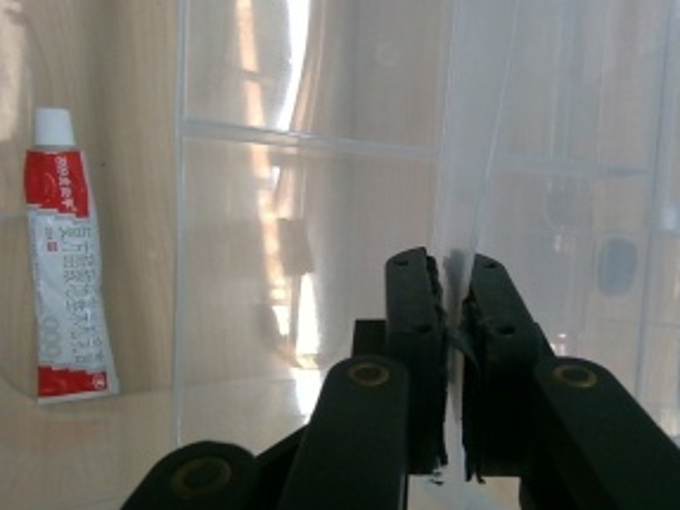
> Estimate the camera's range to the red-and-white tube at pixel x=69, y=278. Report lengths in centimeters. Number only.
25.0
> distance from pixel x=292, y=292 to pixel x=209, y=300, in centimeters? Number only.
4.6
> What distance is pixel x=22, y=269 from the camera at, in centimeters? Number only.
25.5
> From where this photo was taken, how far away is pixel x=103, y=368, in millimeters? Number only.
271
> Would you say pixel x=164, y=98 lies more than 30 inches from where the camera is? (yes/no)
no
